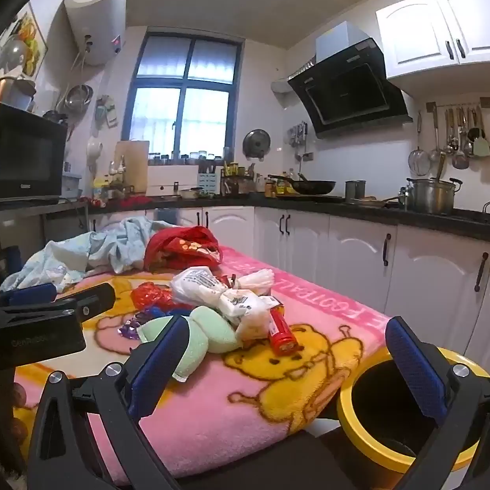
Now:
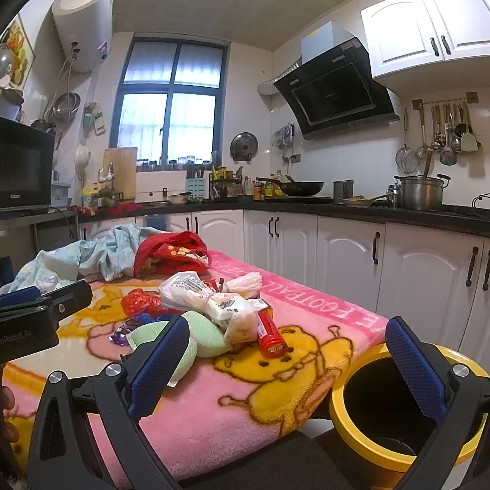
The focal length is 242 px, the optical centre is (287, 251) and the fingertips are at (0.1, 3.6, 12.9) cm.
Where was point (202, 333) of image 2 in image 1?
[213, 329]
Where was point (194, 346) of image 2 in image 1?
[205, 341]
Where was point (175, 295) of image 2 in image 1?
[187, 289]
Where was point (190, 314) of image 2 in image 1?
[201, 310]
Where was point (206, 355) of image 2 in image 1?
[217, 351]
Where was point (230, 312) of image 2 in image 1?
[243, 308]
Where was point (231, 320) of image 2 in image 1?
[244, 316]
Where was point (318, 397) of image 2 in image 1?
[327, 396]
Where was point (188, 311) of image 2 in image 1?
[199, 307]
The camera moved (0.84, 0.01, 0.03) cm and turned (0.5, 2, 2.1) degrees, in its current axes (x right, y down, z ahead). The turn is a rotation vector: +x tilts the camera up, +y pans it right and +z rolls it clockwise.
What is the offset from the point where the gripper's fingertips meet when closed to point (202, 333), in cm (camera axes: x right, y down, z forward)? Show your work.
Same point in image 1: (213, 329)
Lens distortion: too large to triangulate
Depth by eye: about 28.4 cm
Right of the camera: about -11.0 cm
Down from the camera: about 10.5 cm
From the fingertips = (right, down, depth) - fingertips = (-11.0, 10.5, 28.4) - (0.1, 3.6, 12.9) = (-11.1, 6.9, 15.5) cm
Would closing now pinch that exact spot? no
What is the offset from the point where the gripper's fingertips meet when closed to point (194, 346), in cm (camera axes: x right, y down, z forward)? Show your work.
Same point in image 1: (205, 341)
Lens distortion: too large to triangulate
Depth by eye: about 25.8 cm
Right of the camera: about -11.2 cm
Down from the camera: about 11.3 cm
From the fingertips = (right, down, depth) - fingertips = (-11.2, 11.3, 25.8) - (0.1, 3.6, 12.9) = (-11.3, 7.7, 12.9) cm
Would closing now pinch that exact spot? no
